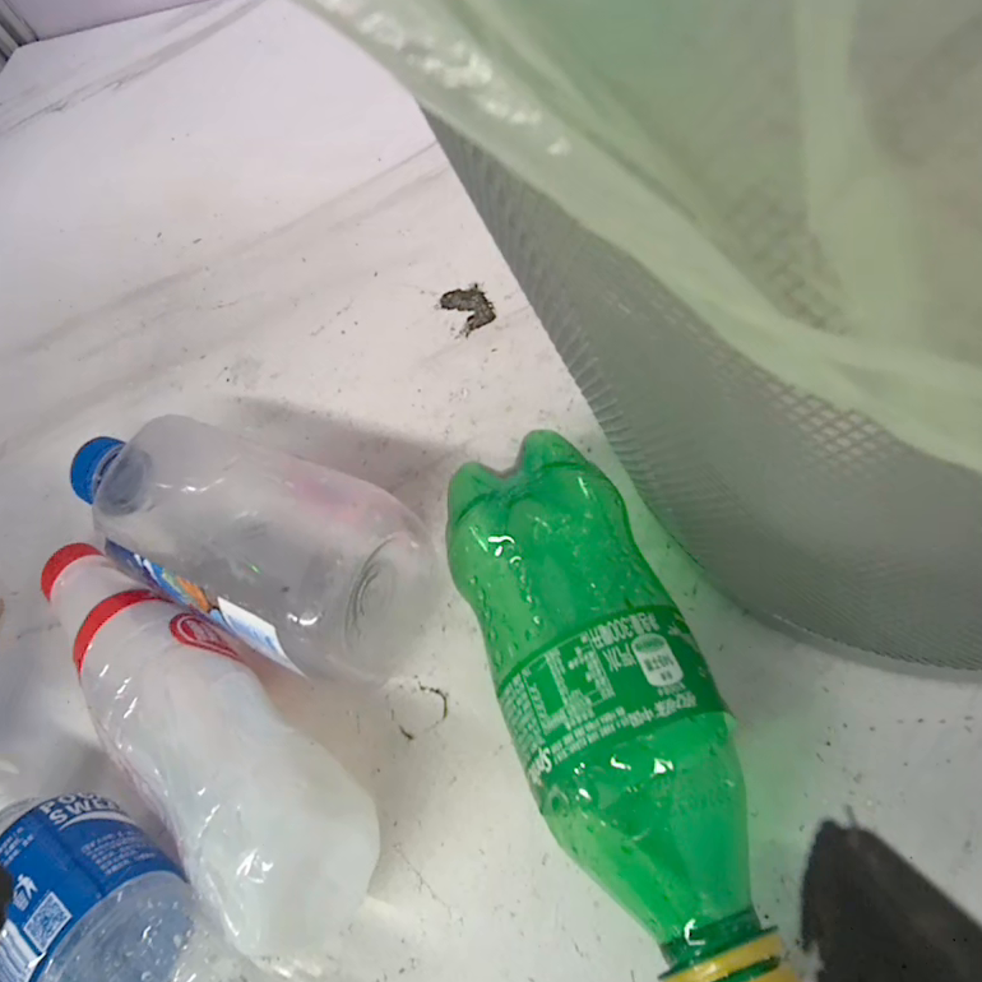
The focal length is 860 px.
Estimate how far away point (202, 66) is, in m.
0.619
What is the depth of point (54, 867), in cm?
27.3
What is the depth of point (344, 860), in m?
0.258
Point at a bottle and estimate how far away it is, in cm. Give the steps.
Location: (615, 712)
Endpoints: (533, 794), (724, 709)
Size in the image = √((724 − 533)² + (794 − 709)²) = 209 px
Physical size ≈ 5.5 cm
Distance from the camera = focal length × physical size ÷ size in the image = 860 × 5.5 ÷ 209 = 22.6 cm
